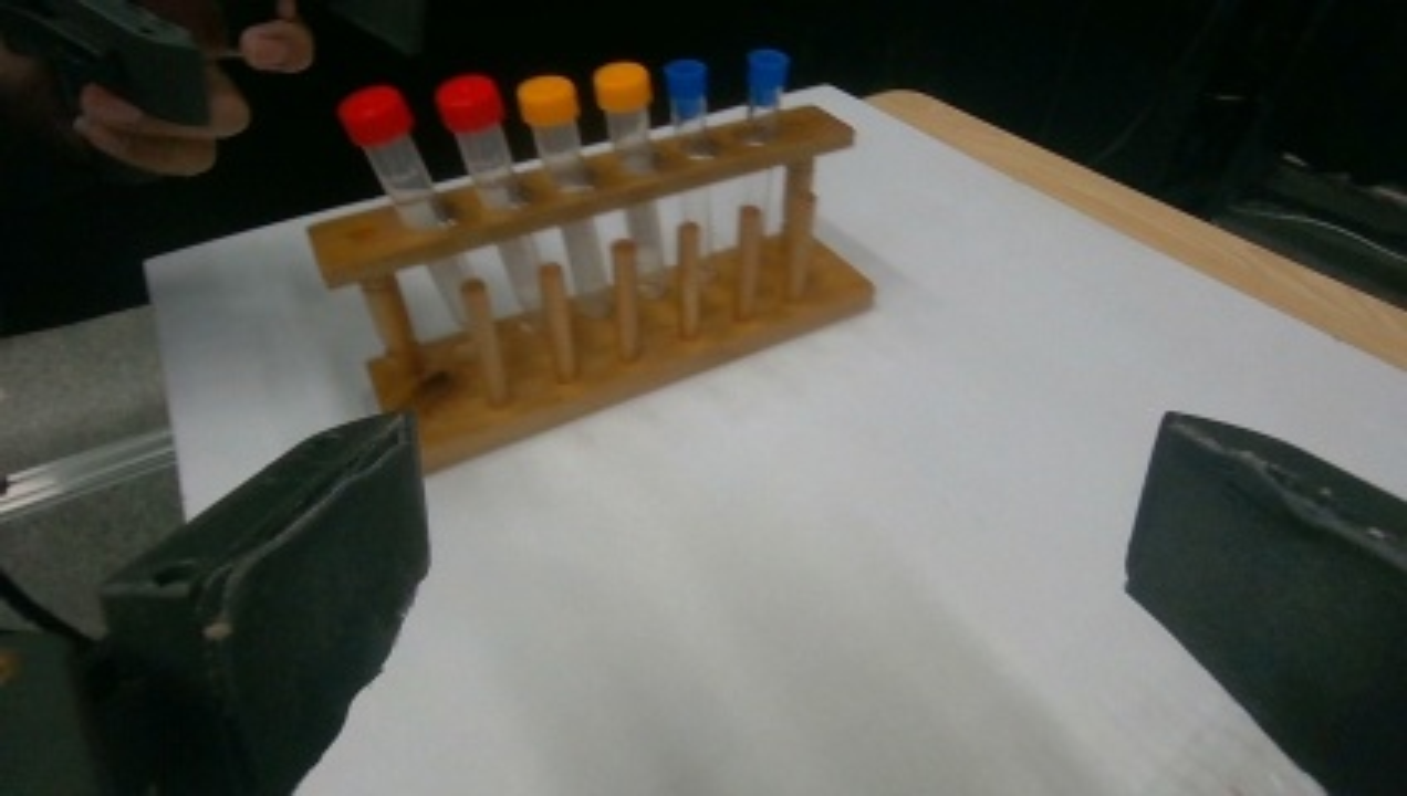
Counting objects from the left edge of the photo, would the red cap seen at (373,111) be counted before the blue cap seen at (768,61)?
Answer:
yes
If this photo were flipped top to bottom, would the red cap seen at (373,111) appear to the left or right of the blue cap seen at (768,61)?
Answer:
left
